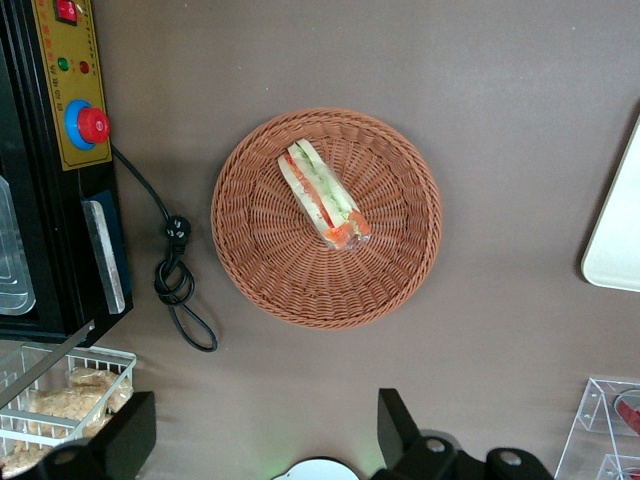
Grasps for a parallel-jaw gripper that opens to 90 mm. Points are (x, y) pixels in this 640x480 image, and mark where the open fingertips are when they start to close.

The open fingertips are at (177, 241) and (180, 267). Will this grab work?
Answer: No

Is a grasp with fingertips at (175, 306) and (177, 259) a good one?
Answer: No

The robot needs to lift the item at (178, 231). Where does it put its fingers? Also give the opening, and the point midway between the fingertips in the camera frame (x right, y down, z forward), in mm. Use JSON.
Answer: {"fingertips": [[152, 272], [198, 270]], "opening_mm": 72, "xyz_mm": [-223, 41, 587]}

